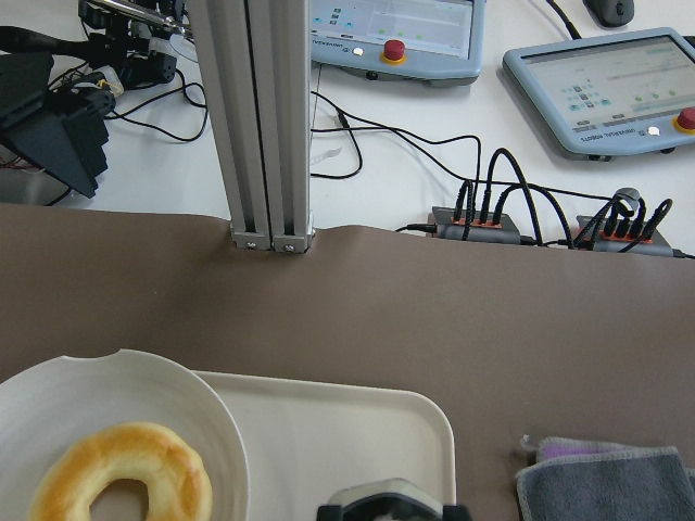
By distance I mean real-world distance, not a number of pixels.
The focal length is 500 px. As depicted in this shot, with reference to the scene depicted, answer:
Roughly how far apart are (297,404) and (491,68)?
0.605 meters

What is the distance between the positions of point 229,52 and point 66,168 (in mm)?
340

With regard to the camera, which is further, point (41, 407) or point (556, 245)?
point (556, 245)

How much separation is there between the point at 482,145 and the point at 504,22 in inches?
11.37

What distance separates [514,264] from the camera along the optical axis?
0.450 meters

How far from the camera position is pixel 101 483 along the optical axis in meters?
0.309

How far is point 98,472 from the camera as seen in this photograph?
30.7 cm

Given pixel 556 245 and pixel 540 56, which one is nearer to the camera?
pixel 556 245

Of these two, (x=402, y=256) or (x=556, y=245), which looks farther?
(x=556, y=245)

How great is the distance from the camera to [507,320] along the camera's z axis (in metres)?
0.420

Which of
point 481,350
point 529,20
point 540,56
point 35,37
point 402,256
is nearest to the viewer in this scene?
point 481,350

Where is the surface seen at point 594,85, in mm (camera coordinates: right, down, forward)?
(347, -246, 708)

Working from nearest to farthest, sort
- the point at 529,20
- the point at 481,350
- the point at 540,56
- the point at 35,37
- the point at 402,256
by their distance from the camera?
the point at 481,350, the point at 402,256, the point at 35,37, the point at 540,56, the point at 529,20

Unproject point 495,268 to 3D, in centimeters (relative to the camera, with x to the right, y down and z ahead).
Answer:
(13.1, 0.9, 44.7)

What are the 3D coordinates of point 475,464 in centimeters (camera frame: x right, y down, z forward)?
(9.0, 14.7, 35.9)

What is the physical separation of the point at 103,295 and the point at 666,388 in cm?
45.7

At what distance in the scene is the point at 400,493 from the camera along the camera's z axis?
0.591 feet

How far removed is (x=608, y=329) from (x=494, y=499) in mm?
176

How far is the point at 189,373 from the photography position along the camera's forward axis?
1.136 feet

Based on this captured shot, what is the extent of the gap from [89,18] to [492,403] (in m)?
0.644

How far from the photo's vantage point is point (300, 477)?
1.131 feet

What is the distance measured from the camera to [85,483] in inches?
11.95

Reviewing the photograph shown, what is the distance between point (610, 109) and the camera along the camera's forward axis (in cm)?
68.3
